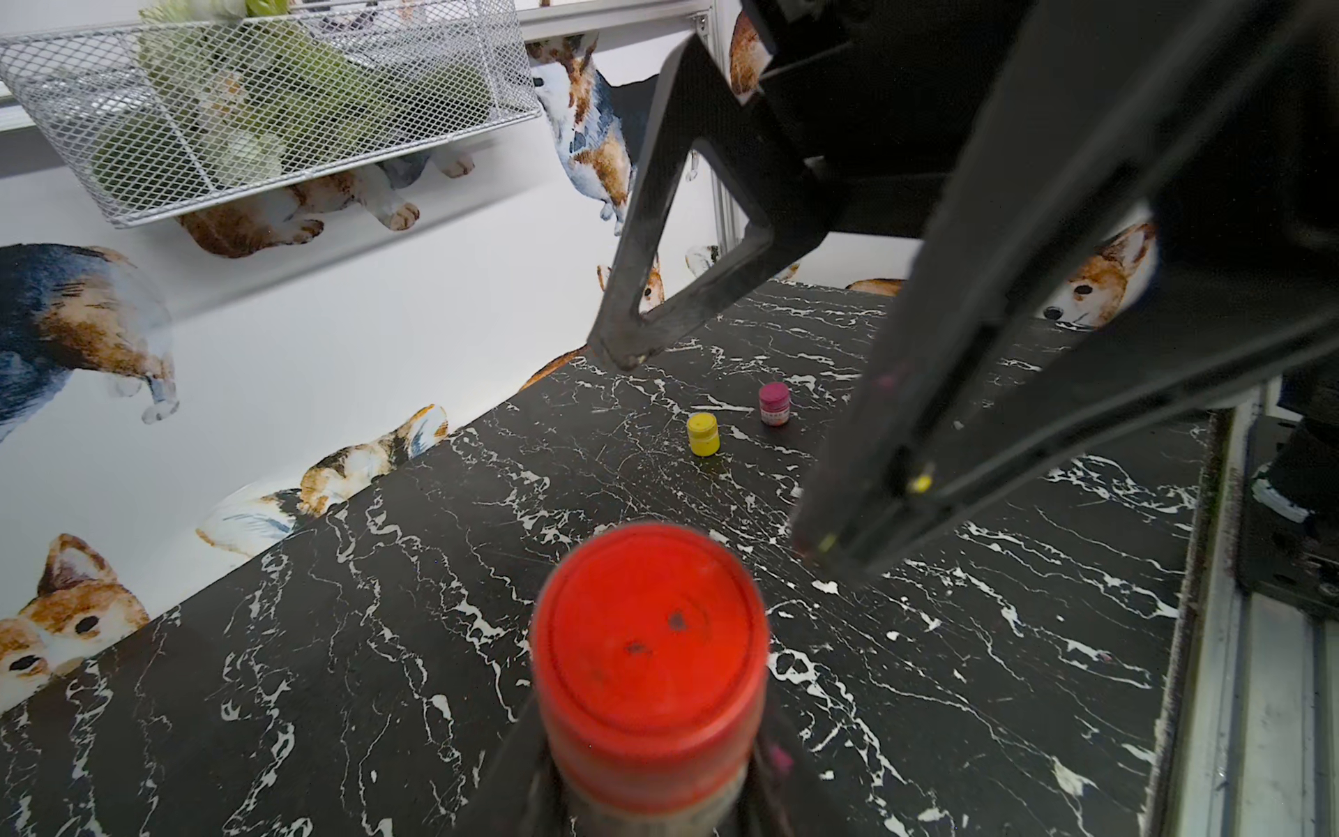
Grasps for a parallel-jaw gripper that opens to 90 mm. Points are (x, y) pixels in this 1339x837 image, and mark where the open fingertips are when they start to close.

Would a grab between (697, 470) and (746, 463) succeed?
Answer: No

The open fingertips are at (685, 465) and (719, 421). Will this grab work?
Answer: Yes

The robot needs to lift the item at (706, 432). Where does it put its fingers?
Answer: [[682, 446], [727, 439]]

